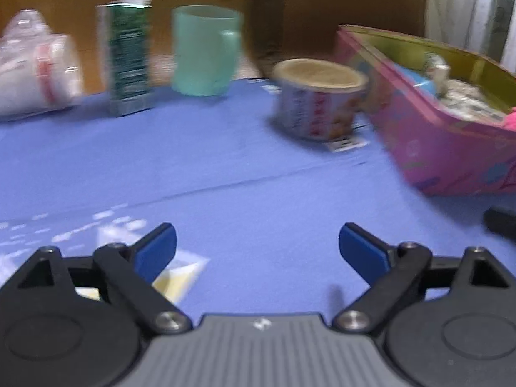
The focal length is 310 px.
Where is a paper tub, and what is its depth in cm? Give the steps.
Position in the image: (317, 98)
Edge pixels: (279, 90), (355, 111)
Size in pixels = sqrt((355 - 279)^2 + (111 - 90)^2) = 79 px
Physical size ≈ 7.3 cm
Depth = focal length * physical size / size in pixels = 310 * 7.3 / 79 = 28.6 cm
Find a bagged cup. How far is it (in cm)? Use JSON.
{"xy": [21, 69], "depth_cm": 26.7}
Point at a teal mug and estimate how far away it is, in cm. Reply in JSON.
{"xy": [204, 50], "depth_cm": 33.2}
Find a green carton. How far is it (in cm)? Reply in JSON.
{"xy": [128, 52], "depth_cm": 28.7}
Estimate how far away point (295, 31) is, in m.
0.45
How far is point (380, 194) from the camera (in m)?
0.22
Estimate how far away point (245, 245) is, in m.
0.18
